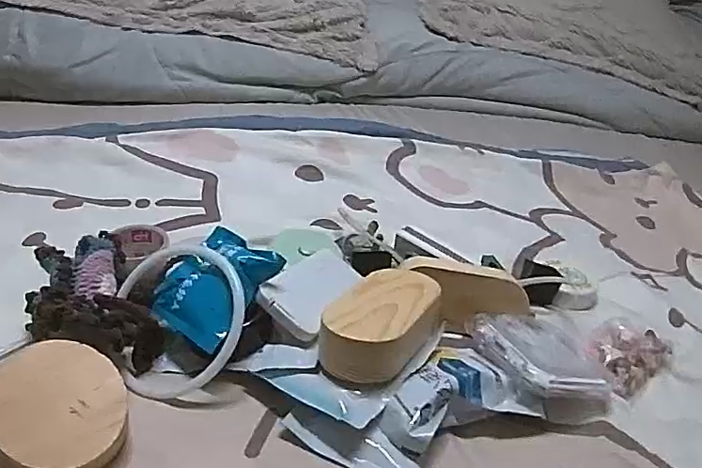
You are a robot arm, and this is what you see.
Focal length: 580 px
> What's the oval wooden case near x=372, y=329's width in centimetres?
Approximately 4.8 cm.
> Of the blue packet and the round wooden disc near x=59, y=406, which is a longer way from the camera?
The farther one is the blue packet.
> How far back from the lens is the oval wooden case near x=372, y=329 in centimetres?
Looks like 27.1 cm.
